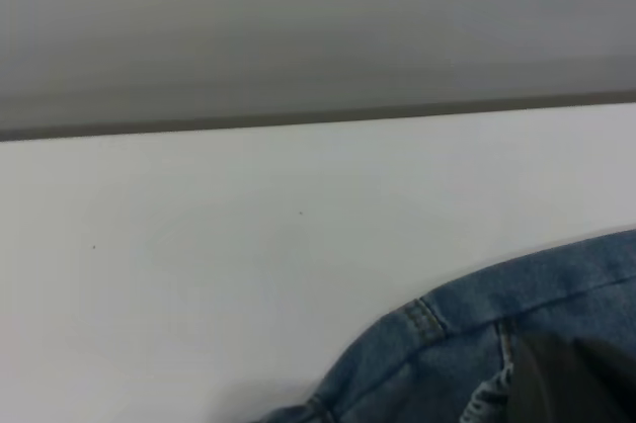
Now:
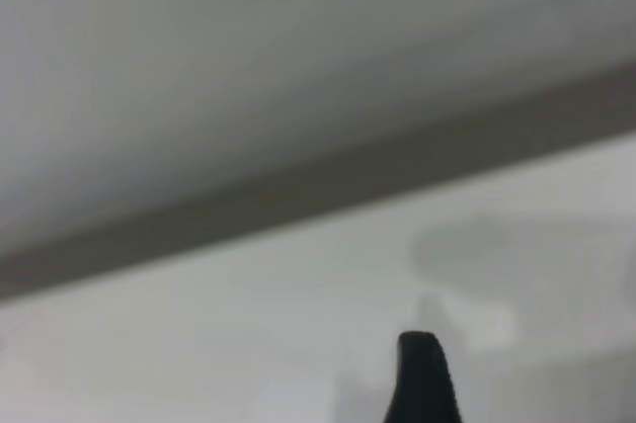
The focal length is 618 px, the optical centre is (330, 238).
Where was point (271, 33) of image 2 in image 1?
[106, 6]
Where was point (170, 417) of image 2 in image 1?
out of view
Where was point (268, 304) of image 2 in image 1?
[39, 209]
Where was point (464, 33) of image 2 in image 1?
[258, 52]
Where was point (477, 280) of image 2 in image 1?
[224, 218]
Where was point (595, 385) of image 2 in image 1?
[294, 304]
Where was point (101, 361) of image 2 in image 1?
out of view
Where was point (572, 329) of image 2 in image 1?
[286, 262]
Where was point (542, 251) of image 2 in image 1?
[277, 205]
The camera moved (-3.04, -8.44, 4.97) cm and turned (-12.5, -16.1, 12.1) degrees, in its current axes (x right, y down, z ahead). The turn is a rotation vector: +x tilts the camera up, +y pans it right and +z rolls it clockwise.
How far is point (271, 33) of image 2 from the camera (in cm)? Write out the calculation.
Match in image 1: (106, 6)
Lens distortion: small
Without the rotation = (106, 6) rotated by (12.5, 16.1, -12.1) degrees = (217, -101)
Disparity in y = -101 - 33 = -134 px
Pixels from centre = -101 - 238 = -339 px
Depth = (focal length * move down - pixels from centre * move ahead) / disparity = (618 * (-8.44) - (-339) * 4.97) / (-134) = (-5215.92 - (-1684.83)) / (-134) = -3531.09 / (-134) = 26.4 cm
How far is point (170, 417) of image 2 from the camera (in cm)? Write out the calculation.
Match in image 1: out of view, so can't triangulate
Depth by eye ~ 25.6 cm
